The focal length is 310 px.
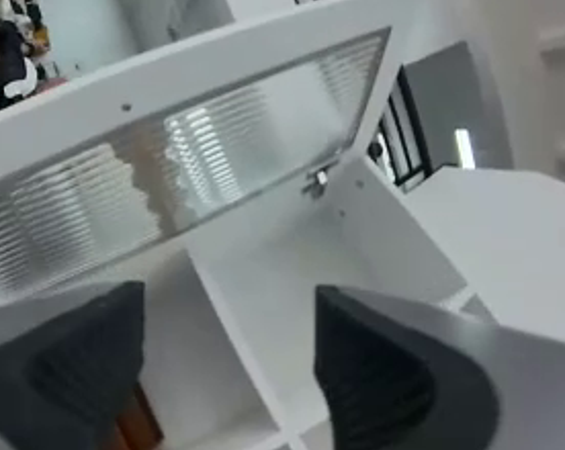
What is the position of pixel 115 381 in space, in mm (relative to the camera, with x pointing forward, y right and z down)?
(83, -46, 49)

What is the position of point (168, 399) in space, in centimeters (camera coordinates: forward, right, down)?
(54.7, -19.5, 33.5)

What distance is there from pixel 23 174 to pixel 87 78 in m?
0.094

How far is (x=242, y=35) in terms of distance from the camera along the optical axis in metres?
0.194

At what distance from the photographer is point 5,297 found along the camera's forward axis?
30.0 centimetres

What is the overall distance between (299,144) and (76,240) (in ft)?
0.917

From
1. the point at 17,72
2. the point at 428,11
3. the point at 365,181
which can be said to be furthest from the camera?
the point at 428,11

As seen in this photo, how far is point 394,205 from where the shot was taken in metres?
0.500

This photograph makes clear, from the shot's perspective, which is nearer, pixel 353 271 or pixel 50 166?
pixel 50 166

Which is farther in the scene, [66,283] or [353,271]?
[353,271]

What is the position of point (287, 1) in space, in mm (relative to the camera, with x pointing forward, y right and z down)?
(1627, 78, -1401)

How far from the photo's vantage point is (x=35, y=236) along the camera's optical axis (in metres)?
0.245

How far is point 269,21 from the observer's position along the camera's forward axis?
197mm

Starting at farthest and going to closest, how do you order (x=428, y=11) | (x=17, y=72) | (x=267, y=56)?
(x=428, y=11) → (x=17, y=72) → (x=267, y=56)

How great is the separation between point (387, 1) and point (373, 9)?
0.022 metres

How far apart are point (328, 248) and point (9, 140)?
625 mm

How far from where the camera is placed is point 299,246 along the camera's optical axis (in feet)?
2.288

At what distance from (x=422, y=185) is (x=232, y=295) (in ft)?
7.757

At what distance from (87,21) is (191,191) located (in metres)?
7.019

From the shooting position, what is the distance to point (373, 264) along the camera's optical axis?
0.654m

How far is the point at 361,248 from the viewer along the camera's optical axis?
2.187 ft

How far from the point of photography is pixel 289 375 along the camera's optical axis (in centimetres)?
58.7
